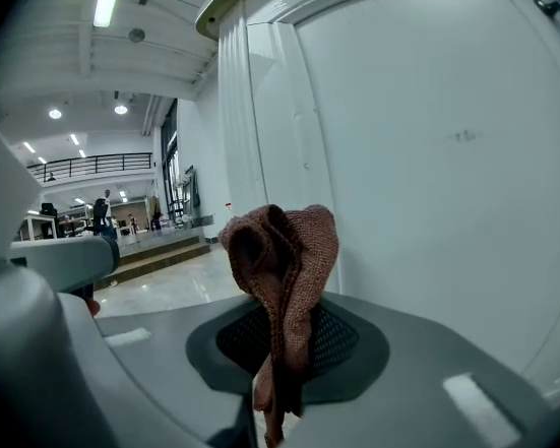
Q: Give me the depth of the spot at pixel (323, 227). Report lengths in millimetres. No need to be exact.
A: 80
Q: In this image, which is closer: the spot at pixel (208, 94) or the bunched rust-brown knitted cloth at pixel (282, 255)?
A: bunched rust-brown knitted cloth at pixel (282, 255)
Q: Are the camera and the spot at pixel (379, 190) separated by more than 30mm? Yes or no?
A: Yes
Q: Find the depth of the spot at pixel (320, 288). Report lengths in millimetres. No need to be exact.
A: 76
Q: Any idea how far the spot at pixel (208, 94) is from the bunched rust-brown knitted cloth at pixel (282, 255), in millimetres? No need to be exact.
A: 3001
